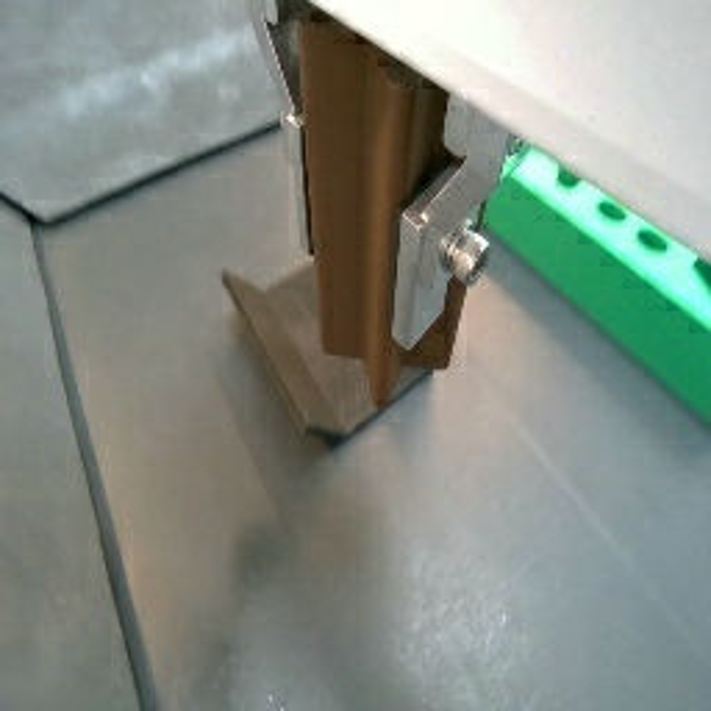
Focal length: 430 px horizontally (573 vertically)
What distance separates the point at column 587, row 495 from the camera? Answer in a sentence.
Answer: The point at column 587, row 495 lies at roughly 26.5 cm from the camera.
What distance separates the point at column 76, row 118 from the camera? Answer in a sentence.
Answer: The point at column 76, row 118 lies at roughly 40.0 cm from the camera.
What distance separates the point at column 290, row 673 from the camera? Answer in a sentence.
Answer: The point at column 290, row 673 lies at roughly 22.2 cm from the camera.
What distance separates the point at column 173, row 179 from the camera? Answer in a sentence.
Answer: The point at column 173, row 179 lies at roughly 42.9 cm from the camera.
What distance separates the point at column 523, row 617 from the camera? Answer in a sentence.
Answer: The point at column 523, row 617 lies at roughly 23.2 cm from the camera.
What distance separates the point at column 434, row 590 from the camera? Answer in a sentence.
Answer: The point at column 434, row 590 lies at roughly 24.0 cm from the camera.
